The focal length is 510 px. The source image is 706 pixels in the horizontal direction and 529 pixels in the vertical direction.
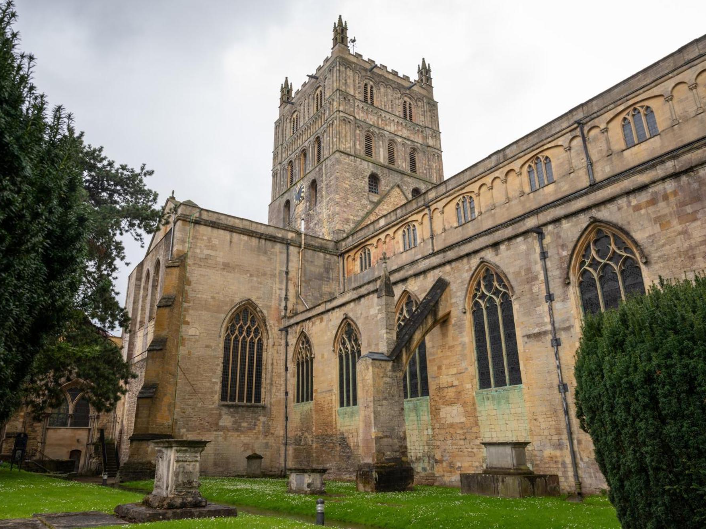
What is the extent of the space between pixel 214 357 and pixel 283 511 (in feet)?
36.9

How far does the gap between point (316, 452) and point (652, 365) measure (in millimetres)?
16740

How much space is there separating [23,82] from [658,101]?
57.9ft

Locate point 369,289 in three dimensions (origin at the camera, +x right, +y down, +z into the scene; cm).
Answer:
(63, 96, 1920)

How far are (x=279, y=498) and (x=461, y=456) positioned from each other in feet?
18.1

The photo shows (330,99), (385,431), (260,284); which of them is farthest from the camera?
(330,99)

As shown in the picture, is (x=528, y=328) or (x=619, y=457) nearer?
(x=619, y=457)

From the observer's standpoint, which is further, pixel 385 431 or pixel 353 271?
pixel 353 271

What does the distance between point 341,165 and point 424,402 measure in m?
20.7

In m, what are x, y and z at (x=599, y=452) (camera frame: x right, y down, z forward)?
(2.93, 2.24, 6.05)

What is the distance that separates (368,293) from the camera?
63.0ft

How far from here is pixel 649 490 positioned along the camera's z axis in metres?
5.25

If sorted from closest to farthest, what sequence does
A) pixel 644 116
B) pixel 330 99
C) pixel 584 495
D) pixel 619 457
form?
pixel 619 457, pixel 584 495, pixel 644 116, pixel 330 99

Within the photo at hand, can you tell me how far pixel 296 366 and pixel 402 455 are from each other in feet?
31.8

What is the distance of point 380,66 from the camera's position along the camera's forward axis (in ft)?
130

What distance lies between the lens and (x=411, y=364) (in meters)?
17.7

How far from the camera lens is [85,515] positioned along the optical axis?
29.7ft

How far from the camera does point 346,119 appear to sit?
35.5 metres

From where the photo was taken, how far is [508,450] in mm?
12047

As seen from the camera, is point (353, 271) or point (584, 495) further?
point (353, 271)

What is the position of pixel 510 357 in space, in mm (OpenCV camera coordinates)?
(4463, 2638, 14376)

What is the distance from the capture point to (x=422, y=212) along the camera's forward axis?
80.2 ft

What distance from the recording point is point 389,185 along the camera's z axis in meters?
35.8
